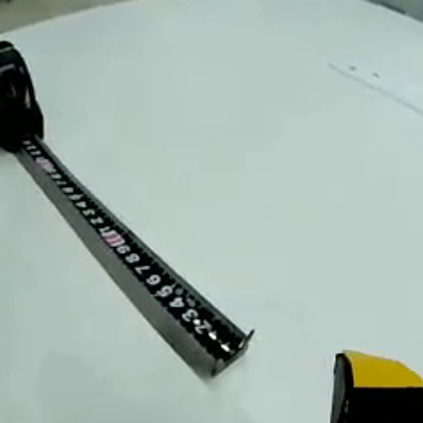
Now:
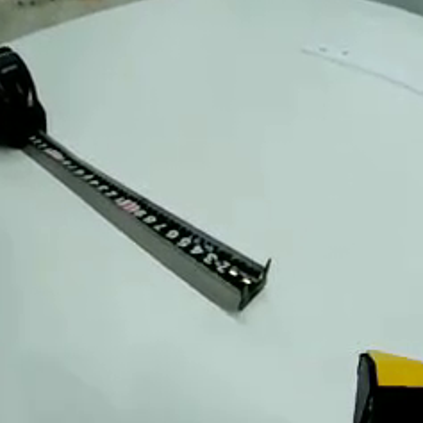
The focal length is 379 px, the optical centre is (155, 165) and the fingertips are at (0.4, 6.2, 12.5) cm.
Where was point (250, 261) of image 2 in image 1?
[232, 325]
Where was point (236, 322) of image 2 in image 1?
[208, 388]
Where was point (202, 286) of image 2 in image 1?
[177, 343]
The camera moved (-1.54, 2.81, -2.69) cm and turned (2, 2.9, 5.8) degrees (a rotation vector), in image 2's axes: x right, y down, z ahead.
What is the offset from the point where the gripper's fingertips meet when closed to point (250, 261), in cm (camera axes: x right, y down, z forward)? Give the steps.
Match in image 1: (232, 325)
Lens distortion: too large to triangulate
Depth ≈ 20.5 cm
Right of the camera ≈ 5.4 cm
Down from the camera ≈ 5.4 cm
From the fingertips = (right, down, depth) − fingertips = (5.4, 5.4, 20.5) − (0.4, 6.2, 12.5) = (5.0, -0.8, 8.0) cm
Between the fingers? no
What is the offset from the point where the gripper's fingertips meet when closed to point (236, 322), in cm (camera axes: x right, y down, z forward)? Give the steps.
Match in image 1: (208, 388)
Lens distortion: too large to triangulate
Depth ≈ 17.8 cm
Right of the camera ≈ 4.1 cm
Down from the camera ≈ 8.0 cm
From the fingertips = (right, down, depth) − fingertips = (4.1, 8.0, 17.8) − (0.4, 6.2, 12.5) = (3.7, 1.8, 5.3) cm
Between the fingers? no
